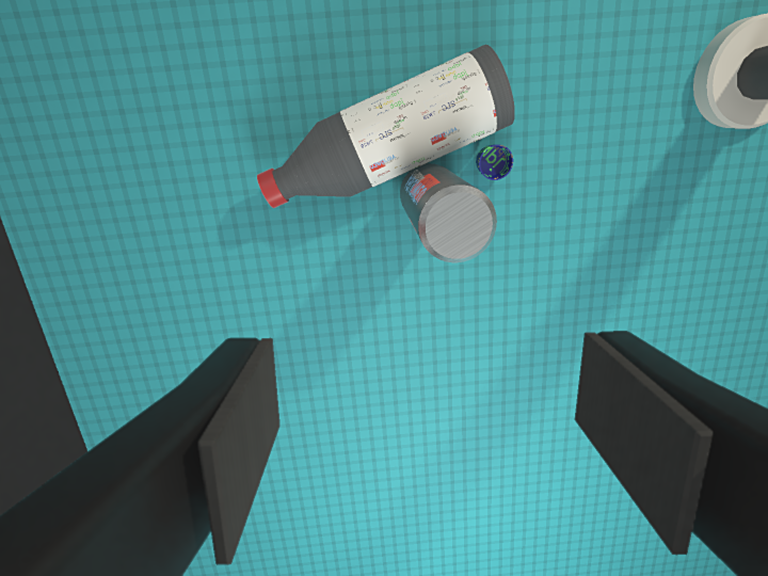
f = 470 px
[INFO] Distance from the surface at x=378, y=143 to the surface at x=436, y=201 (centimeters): 8
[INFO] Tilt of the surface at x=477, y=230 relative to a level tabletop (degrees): 0
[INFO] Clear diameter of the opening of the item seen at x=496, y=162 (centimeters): 3
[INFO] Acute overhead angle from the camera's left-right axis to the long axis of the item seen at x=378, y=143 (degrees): 23
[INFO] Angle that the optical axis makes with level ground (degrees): 69
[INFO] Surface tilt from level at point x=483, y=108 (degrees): 15
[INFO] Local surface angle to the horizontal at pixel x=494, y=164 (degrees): 0
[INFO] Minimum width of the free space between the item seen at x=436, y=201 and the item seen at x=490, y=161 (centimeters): 2
